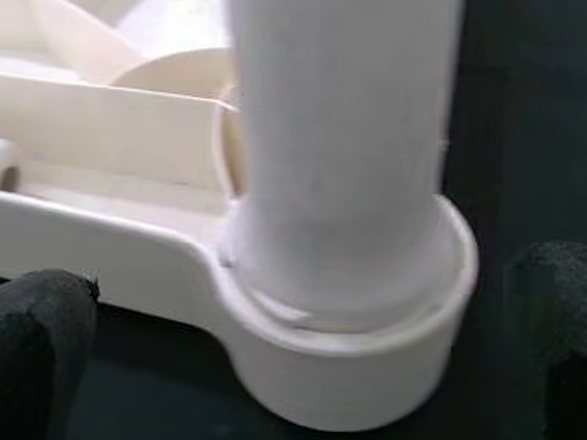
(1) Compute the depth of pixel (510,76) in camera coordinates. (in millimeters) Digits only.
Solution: 233
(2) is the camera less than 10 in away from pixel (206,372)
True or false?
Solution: true
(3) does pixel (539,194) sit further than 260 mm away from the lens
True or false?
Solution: false
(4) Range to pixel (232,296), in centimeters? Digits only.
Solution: 12.7
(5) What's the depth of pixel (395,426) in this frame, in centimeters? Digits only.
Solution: 13.8
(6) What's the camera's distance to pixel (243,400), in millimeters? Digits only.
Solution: 145
